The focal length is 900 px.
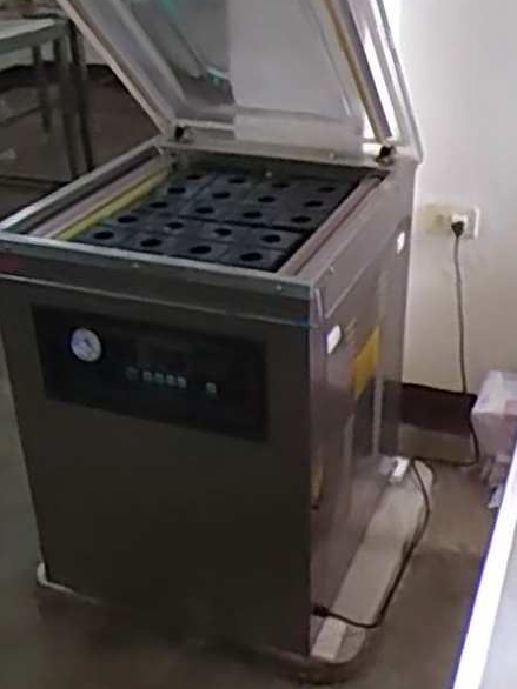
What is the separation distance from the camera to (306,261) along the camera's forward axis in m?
1.41

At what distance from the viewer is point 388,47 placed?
1.53 meters

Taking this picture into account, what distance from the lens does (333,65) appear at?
157.7 cm

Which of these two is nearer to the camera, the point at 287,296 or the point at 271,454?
the point at 287,296

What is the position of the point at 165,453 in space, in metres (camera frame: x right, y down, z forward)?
(-0.164, 0.192, 1.596)

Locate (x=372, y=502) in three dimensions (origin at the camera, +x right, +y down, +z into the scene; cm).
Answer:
(26.2, 36.4, 205.9)

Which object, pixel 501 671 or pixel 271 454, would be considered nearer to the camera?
pixel 501 671

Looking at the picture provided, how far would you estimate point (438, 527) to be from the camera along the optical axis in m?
2.10

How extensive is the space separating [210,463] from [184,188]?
552 mm

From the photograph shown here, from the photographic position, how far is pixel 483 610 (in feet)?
2.35

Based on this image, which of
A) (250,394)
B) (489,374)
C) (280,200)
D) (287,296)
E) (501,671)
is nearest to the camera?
(501,671)

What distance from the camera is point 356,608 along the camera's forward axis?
1.79 m

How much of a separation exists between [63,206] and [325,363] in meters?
0.56

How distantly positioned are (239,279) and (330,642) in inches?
29.85

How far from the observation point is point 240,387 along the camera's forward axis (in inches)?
57.00

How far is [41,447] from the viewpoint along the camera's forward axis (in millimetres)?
1734

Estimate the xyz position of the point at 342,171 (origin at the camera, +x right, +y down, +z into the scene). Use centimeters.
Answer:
(16.4, -34.2, 177.1)

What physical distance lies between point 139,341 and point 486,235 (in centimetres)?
100.9

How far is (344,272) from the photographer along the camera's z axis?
148.0 centimetres

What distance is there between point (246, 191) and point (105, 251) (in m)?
0.43

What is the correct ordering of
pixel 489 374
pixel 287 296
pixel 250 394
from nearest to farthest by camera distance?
pixel 287 296 < pixel 250 394 < pixel 489 374

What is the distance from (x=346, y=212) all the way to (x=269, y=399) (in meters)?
0.40
